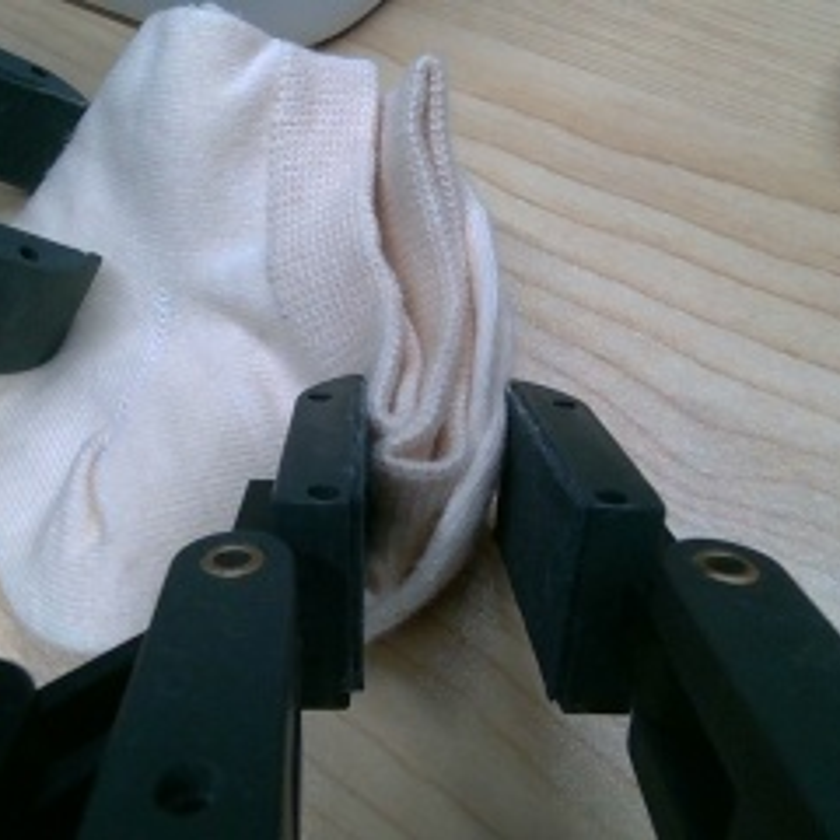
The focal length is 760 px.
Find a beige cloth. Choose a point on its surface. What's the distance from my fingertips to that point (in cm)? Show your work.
Where the fingertips would meet: pixel (433, 464), depth ~ 11.2 cm
Beige cloth: pixel (264, 194), depth ~ 10.3 cm
Ahead = object depth - fingertip depth = 10.3 - 11.2 = -0.9 cm
Right of the fingertips ~ -2.4 cm
Down from the fingertips ~ -3.7 cm
Distance = sqrt(ahead**2 + right**2 + down**2) = sqrt((-0.9)**2 + (-2.4)**2 + (-3.7)**2) = 4.5 cm
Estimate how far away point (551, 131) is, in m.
0.15
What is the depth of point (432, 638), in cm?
10.5
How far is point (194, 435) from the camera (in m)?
0.10
